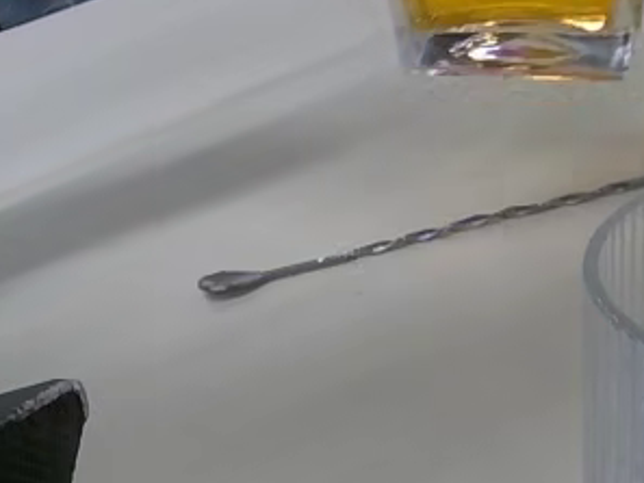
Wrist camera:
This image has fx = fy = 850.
point column 107, row 174 range from camera: 467 mm.
viewer distance to point column 400, row 265: 351 mm.
depth to point column 499, row 226: 360 mm.
less depth (point column 317, row 239 vs point column 237, row 395): Point column 237, row 395.
